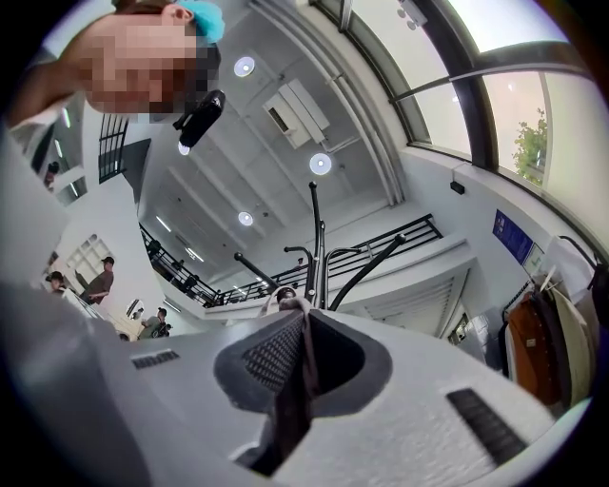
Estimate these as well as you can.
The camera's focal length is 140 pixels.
Operator: In terms of distance to the camera, which is greater: the surface at (415,308) or the surface at (177,292)?
Robot: The surface at (177,292)
Operator: In terms of distance to the camera, which is greater: the surface at (357,218) or the surface at (320,129)?
Robot: The surface at (357,218)
Operator: In terms of distance to the camera, which is greater: the surface at (284,266) or the surface at (396,199)?
Robot: The surface at (284,266)
Operator: Where along the depth axis is the surface at (235,144), counting from the camera? Answer in feet. A rough figure will do. Say it as you would aloud.
Robot: Thirteen feet
Operator: Please give distance of the surface at (235,144) from the surface at (320,129). Answer in feet. A rough figure will do. Say it as you would aloud.
Robot: Ten feet
